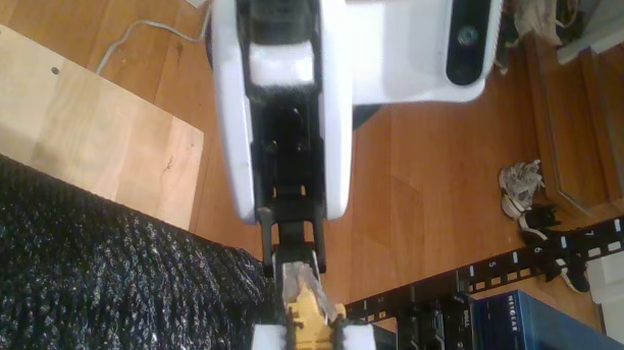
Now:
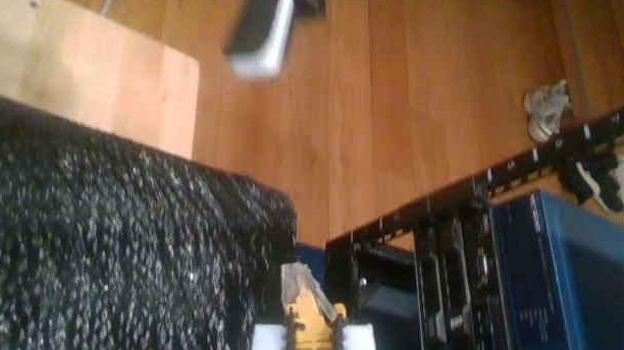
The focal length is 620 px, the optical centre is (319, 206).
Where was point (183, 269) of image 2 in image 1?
[176, 341]
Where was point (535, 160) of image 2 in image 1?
[515, 262]
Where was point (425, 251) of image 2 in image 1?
[407, 339]
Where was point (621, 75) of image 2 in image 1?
[593, 159]
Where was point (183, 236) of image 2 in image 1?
[179, 308]
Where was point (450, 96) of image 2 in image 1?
[429, 166]
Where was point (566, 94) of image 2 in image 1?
[539, 173]
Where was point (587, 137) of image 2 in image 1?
[564, 247]
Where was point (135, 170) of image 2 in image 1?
[141, 242]
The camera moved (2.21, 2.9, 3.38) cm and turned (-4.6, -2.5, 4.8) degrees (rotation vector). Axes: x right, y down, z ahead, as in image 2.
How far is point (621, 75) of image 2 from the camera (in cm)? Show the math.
Match in image 1: (593, 159)
Lens distortion: small
With the camera's turn undone = (593, 159) rotated by (4.6, 2.5, -4.8) degrees = (622, 82)
Disparity in y = 82 - 75 = 7 px, too small to triangulate
Depth ~ 318.4 cm
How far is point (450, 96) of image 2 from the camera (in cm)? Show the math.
Match in image 1: (429, 166)
Lens distortion: small
With the camera's turn undone = (429, 166) rotated by (4.6, 2.5, -4.8) degrees = (452, 105)
Disparity in y = 105 - 96 = 9 px, too small to triangulate
Depth ~ 256.3 cm
